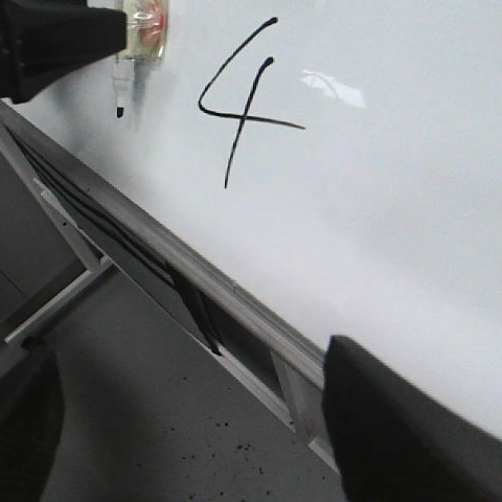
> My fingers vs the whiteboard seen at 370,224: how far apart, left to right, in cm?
right 8.7
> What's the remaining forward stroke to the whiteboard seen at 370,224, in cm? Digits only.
13.4
